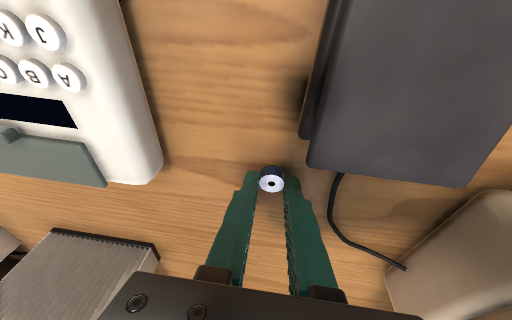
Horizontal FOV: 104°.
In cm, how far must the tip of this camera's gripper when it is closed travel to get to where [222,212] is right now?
8.3

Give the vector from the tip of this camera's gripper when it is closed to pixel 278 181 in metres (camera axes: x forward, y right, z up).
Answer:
(-0.007, 0.005, 0.001)

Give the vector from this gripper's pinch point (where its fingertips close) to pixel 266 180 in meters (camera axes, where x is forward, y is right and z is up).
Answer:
(-0.006, -0.004, 0.002)

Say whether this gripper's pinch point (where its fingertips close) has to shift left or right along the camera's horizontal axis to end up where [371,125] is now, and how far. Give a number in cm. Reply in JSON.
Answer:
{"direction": "right", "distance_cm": 3.9}

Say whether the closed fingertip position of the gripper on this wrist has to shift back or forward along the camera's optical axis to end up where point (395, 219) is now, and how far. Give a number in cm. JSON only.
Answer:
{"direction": "forward", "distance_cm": 2.6}

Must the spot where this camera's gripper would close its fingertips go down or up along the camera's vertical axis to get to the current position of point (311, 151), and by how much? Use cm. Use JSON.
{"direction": "up", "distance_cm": 2.2}

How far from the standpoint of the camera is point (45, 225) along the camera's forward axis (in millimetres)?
298

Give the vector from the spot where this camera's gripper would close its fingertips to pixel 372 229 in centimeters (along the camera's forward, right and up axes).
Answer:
(4.0, 10.6, -5.3)

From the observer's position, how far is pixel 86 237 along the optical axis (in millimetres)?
289

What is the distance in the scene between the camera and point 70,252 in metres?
0.276

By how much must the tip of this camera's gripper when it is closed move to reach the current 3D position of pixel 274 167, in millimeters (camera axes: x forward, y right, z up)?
(-2, 2, 12)

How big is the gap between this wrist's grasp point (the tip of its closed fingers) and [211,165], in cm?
5.5

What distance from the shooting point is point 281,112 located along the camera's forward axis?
0.138m

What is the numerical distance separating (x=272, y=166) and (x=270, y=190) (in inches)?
0.80

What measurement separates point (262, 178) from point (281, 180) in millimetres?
15

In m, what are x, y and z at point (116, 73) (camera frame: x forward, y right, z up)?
(0.107, -0.074, 0.046)

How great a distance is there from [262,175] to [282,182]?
0.017m

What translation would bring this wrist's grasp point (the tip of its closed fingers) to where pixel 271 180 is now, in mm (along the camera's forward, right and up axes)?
(-7, -1, 2)

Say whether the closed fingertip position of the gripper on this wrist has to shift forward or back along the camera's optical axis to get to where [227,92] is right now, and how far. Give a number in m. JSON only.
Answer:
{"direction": "back", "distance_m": 0.033}

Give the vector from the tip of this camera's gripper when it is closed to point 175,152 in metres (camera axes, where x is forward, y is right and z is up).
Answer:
(0.006, -0.082, 0.025)
